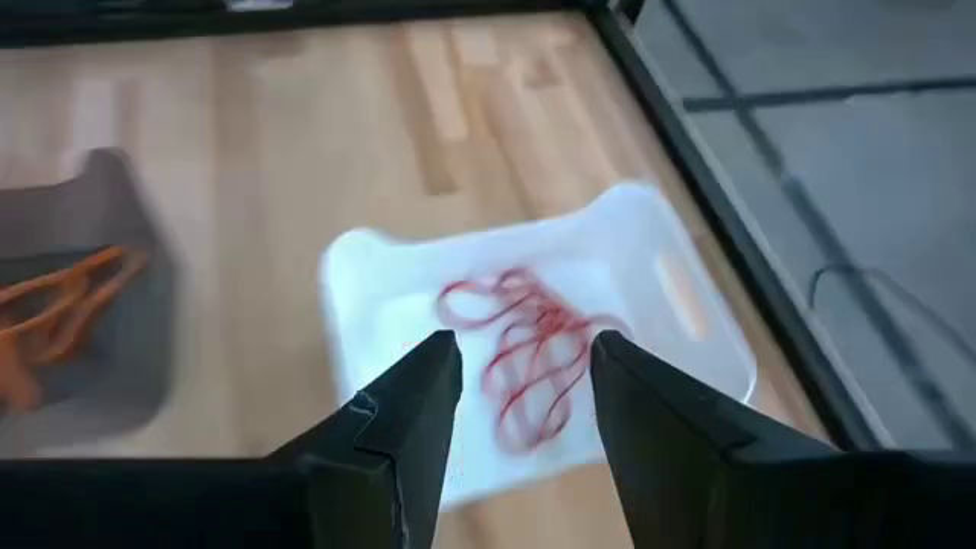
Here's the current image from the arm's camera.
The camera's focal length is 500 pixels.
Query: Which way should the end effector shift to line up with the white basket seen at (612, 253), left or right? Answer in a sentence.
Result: To line up with the white basket seen at (612, 253), the gripper must shift right.
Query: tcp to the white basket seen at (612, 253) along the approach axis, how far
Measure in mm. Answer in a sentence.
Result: To be level with the white basket seen at (612, 253), the gripper must still advance 222 millimetres.
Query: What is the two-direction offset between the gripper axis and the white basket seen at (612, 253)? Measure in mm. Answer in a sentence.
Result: Aligning the claw with the white basket seen at (612, 253) in the tool frame takes 73 millimetres to the right and 51 millimetres down.
